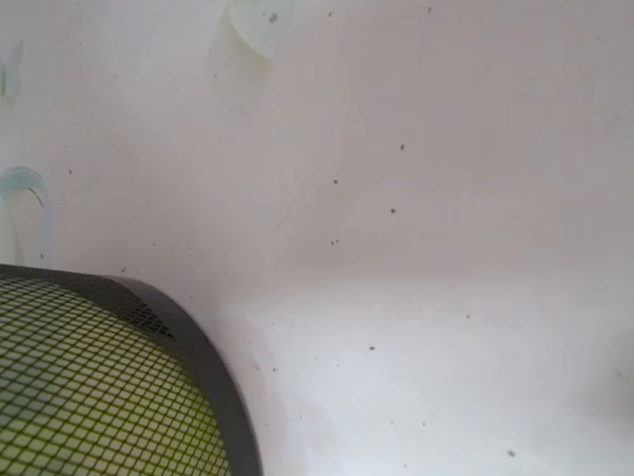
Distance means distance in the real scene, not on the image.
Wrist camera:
As the crow flies, the spot at column 283, row 201 to the spot at column 414, row 9 is 7.7 centimeters.
The difference in camera distance, the spot at column 29, row 89 minus the spot at column 331, row 472, is 12.1 centimeters.
The depth at the spot at column 283, row 201 is 17.6 centimeters.
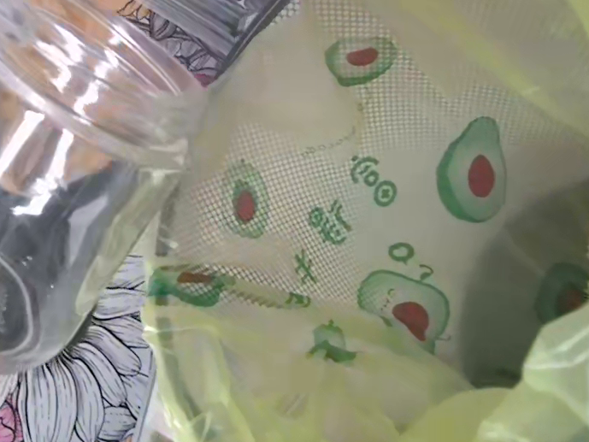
As the crow flies, the spot at column 43, row 149 to the spot at column 322, row 347 is 22.1 centimeters.
The difference in camera distance, the spot at column 519, row 45 minus the spot at column 147, row 166, is 14.1 centimeters.
The depth at the spot at column 43, row 149 is 14.6 centimeters.
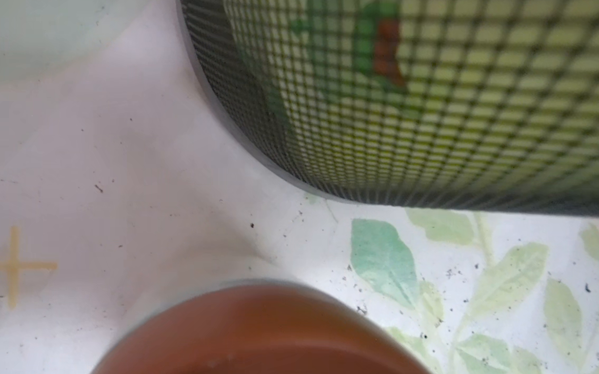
As the crow flies, the spot at column 257, row 192 to the spot at column 74, row 132 is 8.5 centimeters.
The depth at the spot at column 190, row 108 is 16.3 centimeters.
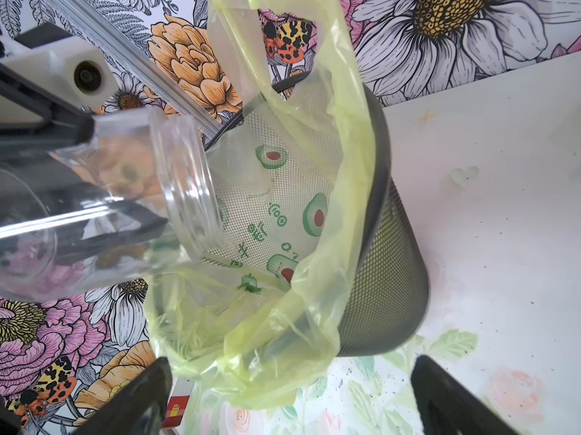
As the crow flies, the spot at column 560, row 285 to the spot at column 29, row 235 is 43.6 centimeters.
The depth at the spot at column 476, row 313 is 28.7 centimeters.
